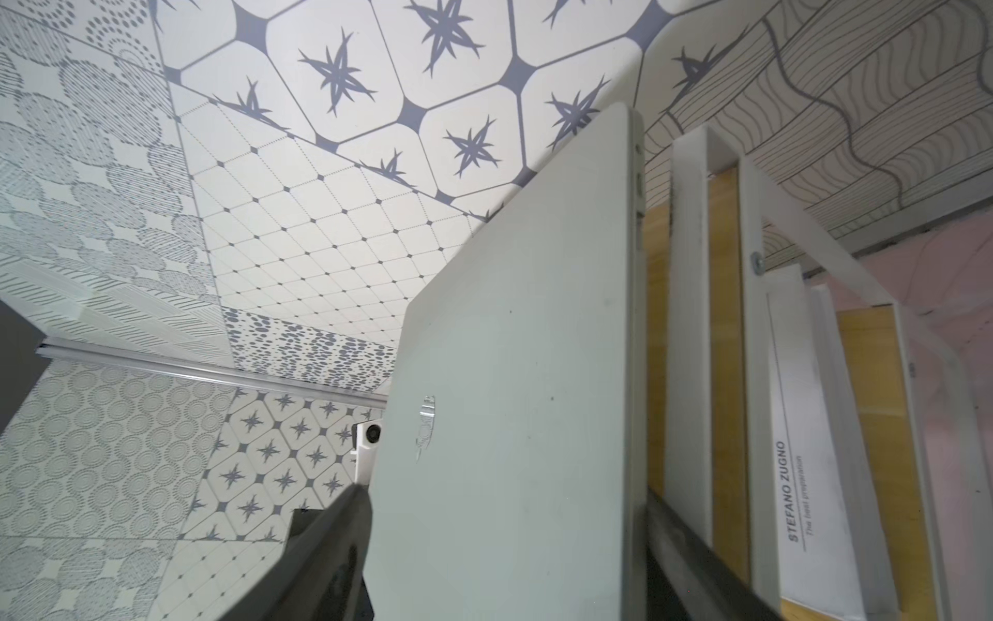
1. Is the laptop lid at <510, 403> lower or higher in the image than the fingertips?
higher
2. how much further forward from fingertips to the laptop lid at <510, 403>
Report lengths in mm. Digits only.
51
